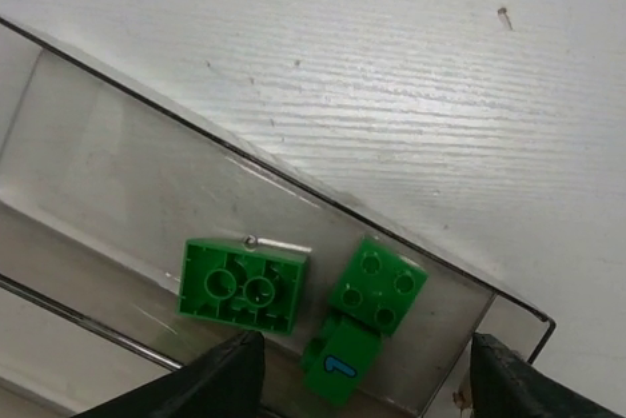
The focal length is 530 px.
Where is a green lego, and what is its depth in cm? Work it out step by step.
Location: (338, 357)
Edges: (314, 392), (360, 325)
Apparent size = sqrt((360 - 314)^2 + (392 - 325)^2) = 81 px
Actual size ≈ 3.4 cm
Depth = focal length * actual size / apparent size = 530 * 3.4 / 81 = 22.2 cm
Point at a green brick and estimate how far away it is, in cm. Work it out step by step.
Location: (240, 286)
Edges: (183, 274), (300, 295)
Apparent size = sqrt((300 - 183)^2 + (295 - 274)^2) = 119 px
Actual size ≈ 4.9 cm
Depth = focal length * actual size / apparent size = 530 * 4.9 / 119 = 21.8 cm
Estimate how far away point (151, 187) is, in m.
0.23
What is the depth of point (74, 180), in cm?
22.7
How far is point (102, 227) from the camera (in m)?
0.23
